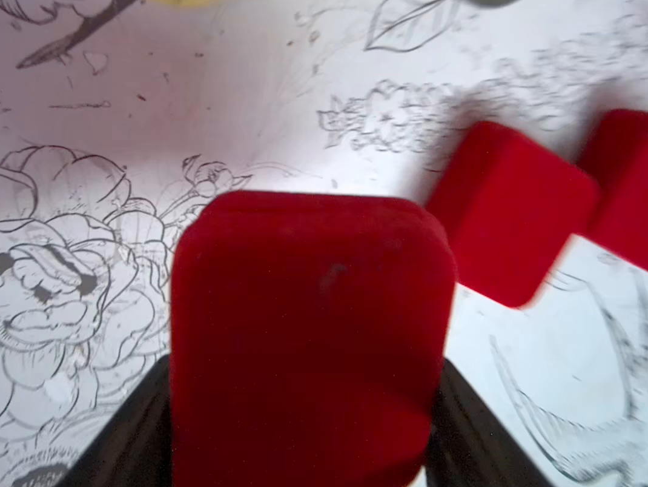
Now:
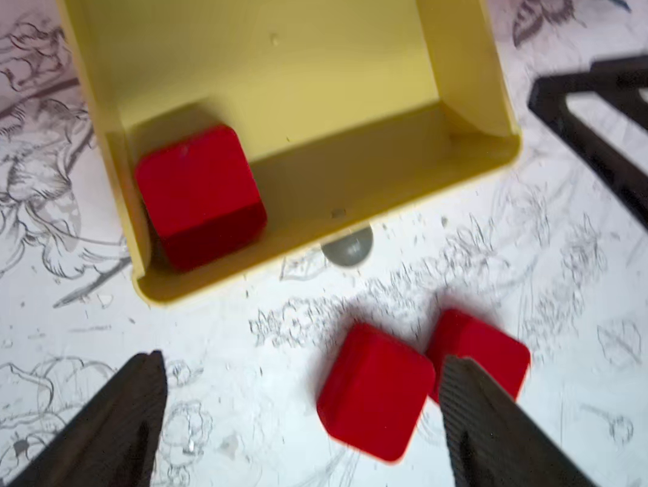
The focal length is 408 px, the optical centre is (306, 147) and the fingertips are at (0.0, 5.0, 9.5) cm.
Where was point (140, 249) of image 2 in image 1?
out of view
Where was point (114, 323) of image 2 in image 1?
[114, 100]
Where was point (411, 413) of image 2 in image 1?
[548, 251]
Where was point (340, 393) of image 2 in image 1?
[457, 210]
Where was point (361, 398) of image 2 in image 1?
[486, 220]
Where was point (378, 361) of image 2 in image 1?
[513, 169]
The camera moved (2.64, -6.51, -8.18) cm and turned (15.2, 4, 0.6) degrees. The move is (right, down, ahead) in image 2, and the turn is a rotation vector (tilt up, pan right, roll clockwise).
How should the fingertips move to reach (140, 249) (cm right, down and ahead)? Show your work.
Same point in image 1: out of view, so can't triangulate
Depth by eye ≈ 17.3 cm
Right of the camera ≈ -7.0 cm
Down from the camera ≈ 4.0 cm
From the fingertips = (right, down, depth) − fingertips = (-7.0, 4.0, 17.3) − (0.0, 5.0, 9.5) = (-7.0, -1.0, 7.8) cm
If I closed now, would that point be between the fingertips? no
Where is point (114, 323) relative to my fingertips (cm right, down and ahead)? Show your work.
Same point in image 1: (114, 100)
Lens distortion: small, but non-square pixels can throw off triangulation
Depth by eye ≈ 21.6 cm
Right of the camera ≈ -10.2 cm
Down from the camera ≈ 8.7 cm
From the fingertips = (right, down, depth) − fingertips = (-10.2, 8.7, 21.6) − (0.0, 5.0, 9.5) = (-10.2, 3.7, 12.1) cm
If I closed now, would that point be between the fingertips? no
